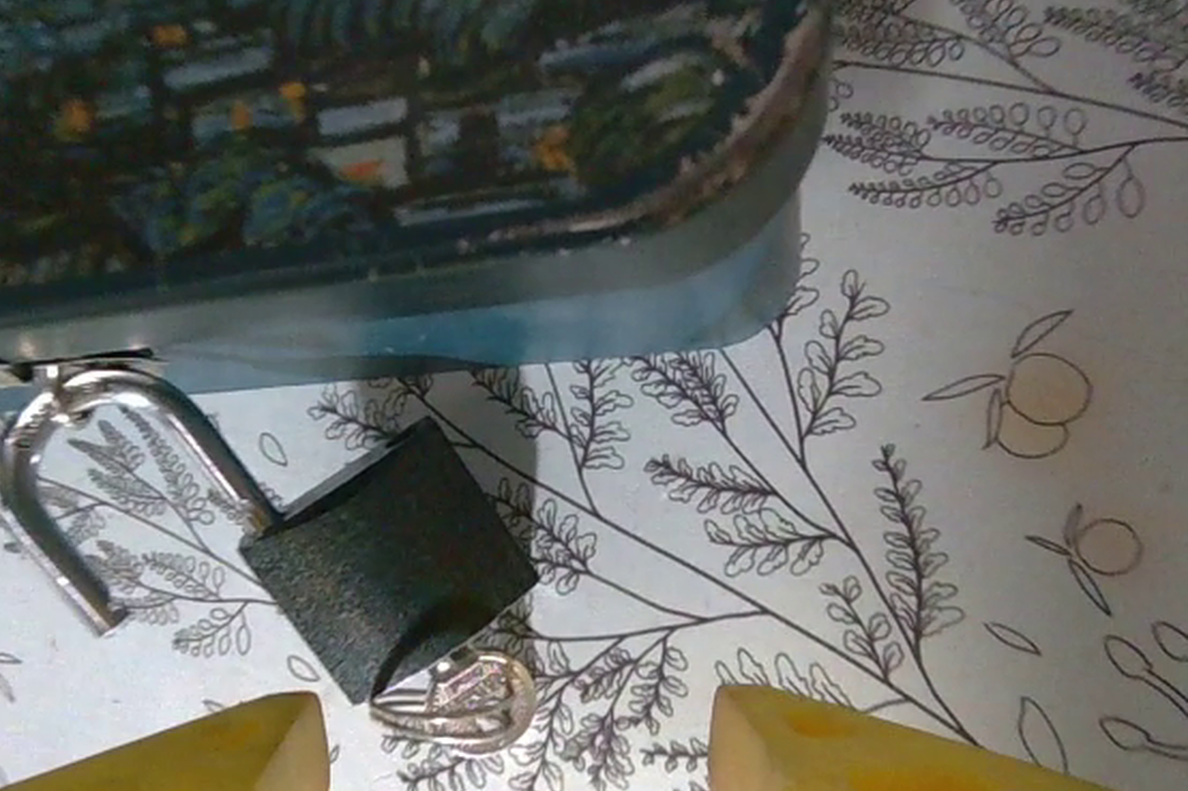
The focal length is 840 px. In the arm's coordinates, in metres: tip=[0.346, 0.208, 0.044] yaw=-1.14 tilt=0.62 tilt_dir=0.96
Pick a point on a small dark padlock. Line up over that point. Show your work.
Small dark padlock: pixel (395, 562)
Spot straight below the gripper: (588, 670)
Offset right in the image ≈ -0.019 m
Offset up in the image ≈ 0.018 m
Image right, in the arm's axes = (cos(yaw), sin(yaw)) = (cos(-1.14), sin(-1.14)) = (0.418, -0.909)
Image up, in the arm's axes = (-sin(yaw), cos(yaw)) = (0.909, 0.418)
Move = offset right · image right + offset up · image up = -0.019 · (0.418, -0.909) + 0.018 · (0.909, 0.418) = (0.008, 0.025) m
Target = tip + move = (0.346, 0.208) + (0.008, 0.025) = (0.354, 0.233) m
Distance to move = √(0.008² + 0.025²) = 0.026 m
Lined up already (within 0.02 m)? 0.026 ≥ 0.02, so no
